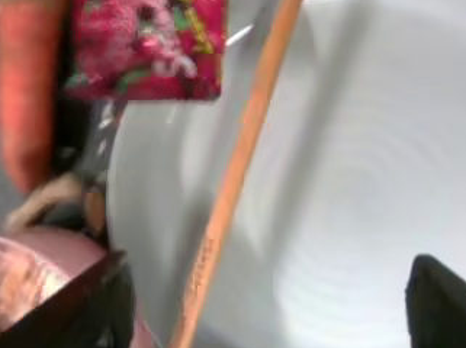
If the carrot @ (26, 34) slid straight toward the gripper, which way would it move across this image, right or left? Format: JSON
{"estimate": "right"}

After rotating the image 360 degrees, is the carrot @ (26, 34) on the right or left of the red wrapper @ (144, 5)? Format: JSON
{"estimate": "left"}

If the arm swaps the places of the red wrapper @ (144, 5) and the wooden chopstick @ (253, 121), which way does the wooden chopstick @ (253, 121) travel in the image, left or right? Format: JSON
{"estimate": "left"}

